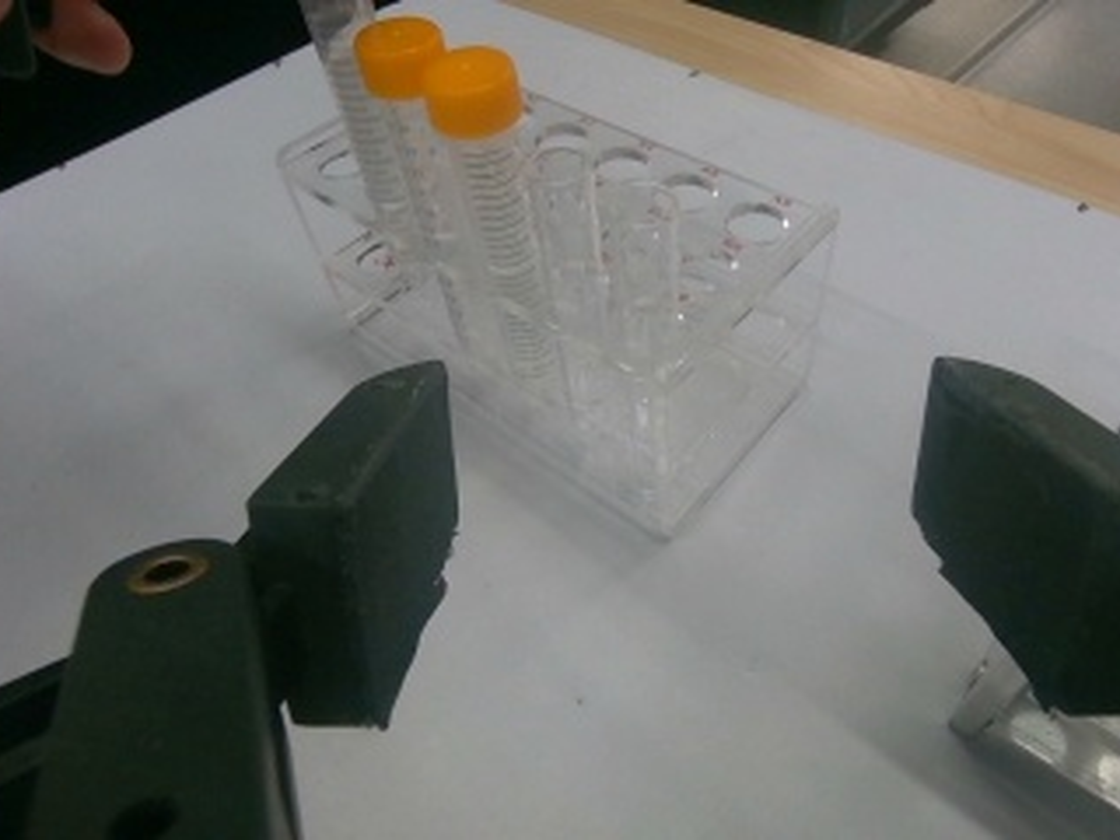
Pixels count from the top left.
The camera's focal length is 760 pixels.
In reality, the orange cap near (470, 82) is 0.019 m wide.
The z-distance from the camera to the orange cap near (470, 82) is 0.162 m.
